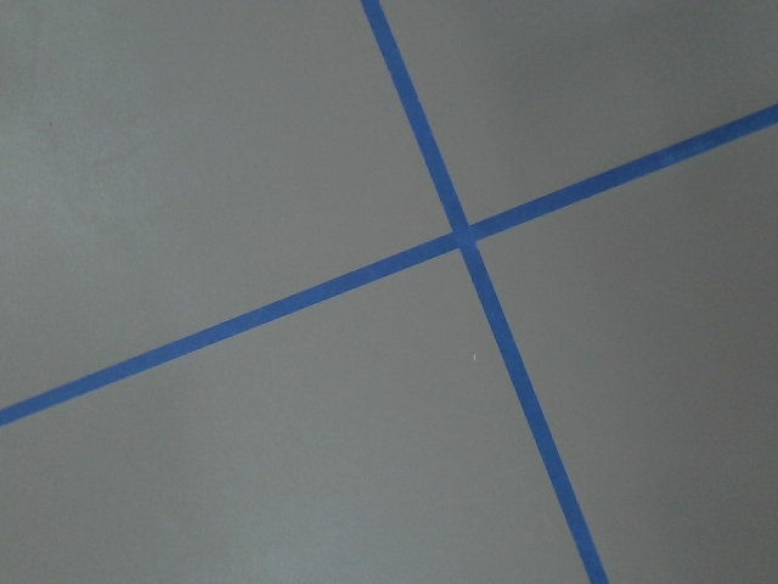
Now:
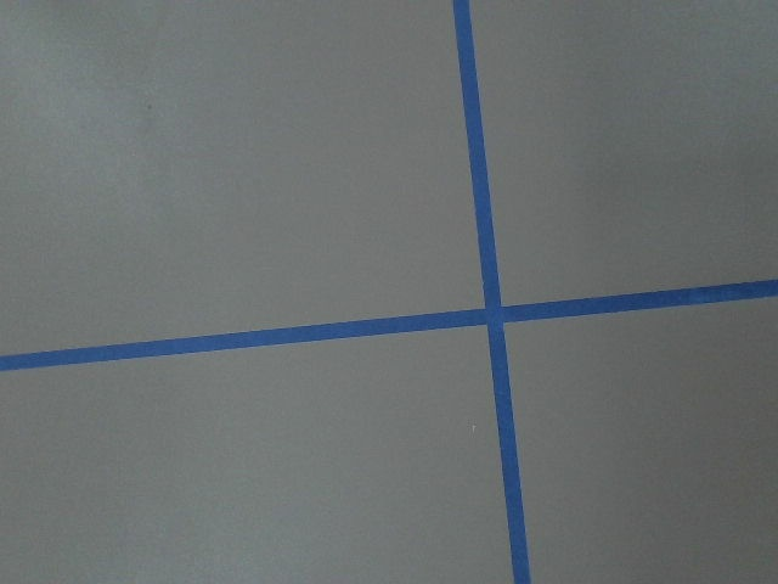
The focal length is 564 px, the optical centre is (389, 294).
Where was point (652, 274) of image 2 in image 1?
[614, 147]
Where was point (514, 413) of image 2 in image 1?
[512, 330]
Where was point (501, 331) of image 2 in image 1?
[476, 251]
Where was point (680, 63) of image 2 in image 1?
out of view
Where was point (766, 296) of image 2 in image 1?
[738, 136]
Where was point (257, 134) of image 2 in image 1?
[169, 119]
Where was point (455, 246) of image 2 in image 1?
[404, 176]
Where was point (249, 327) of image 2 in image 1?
[219, 320]
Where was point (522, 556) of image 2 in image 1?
[558, 472]
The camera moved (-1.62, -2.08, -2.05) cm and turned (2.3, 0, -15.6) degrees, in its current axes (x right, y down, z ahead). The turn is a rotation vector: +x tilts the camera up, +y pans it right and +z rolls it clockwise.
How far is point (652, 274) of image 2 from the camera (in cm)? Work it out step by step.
Match in image 1: (614, 147)
Lens distortion: small
Without the rotation = (614, 147) rotated by (-2.3, 0, 15.6) degrees = (640, 236)
Disparity in y = 236 - 274 = -38 px
Pixels from centre = 236 - 294 = -58 px
Depth = (focal length * move down - pixels from centre * move ahead) / disparity = (564 * (-2.08) - (-58) * (-2.05)) / (-38) = (-1173.12 - 118.9) / (-38) = -1292.02 / (-38) = 34.0 cm
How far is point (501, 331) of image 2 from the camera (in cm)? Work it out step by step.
Match in image 1: (476, 251)
Lens distortion: small
Without the rotation = (476, 251) rotated by (-2.3, 0, 15.6) degrees = (481, 298)
Disparity in y = 298 - 331 = -33 px
Pixels from centre = 298 - 294 = 4 px
Depth = (focal length * move down - pixels from centre * move ahead) / disparity = (564 * (-2.08) - 4 * (-2.05)) / (-33) = (-1173.12 - (-8.2)) / (-33) = -1164.92 / (-33) = 35.3 cm
